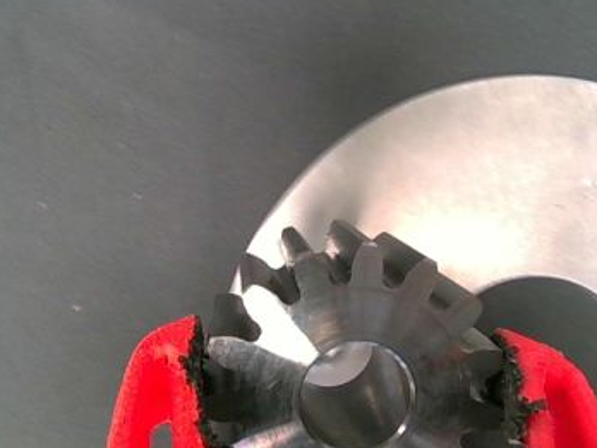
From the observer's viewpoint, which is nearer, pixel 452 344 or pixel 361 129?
pixel 452 344

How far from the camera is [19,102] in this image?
141mm

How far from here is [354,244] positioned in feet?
0.313

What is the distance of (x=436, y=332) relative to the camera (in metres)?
0.089

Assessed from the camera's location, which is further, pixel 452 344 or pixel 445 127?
pixel 445 127

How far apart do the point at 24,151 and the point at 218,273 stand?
50mm

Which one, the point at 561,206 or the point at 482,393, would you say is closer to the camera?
the point at 482,393

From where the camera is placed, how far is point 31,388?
5.75 inches

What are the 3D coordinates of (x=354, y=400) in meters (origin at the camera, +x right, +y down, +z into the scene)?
(0.007, 0.023, 0.091)

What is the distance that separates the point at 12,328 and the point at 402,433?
0.309 feet

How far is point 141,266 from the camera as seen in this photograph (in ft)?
0.478

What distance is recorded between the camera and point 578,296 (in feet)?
0.491

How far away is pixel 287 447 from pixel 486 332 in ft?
0.242

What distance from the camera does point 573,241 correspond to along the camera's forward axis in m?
0.144

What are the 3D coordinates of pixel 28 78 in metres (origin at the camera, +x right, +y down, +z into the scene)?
(-0.059, -0.032, 0.141)

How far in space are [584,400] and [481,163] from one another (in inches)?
2.86

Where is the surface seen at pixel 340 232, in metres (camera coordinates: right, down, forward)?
(0.006, 0.001, 0.101)

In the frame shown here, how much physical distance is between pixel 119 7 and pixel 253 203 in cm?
5.2

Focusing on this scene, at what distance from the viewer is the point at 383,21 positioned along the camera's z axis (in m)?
0.146

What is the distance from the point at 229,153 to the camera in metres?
0.145

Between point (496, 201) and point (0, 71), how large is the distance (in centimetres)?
11.0
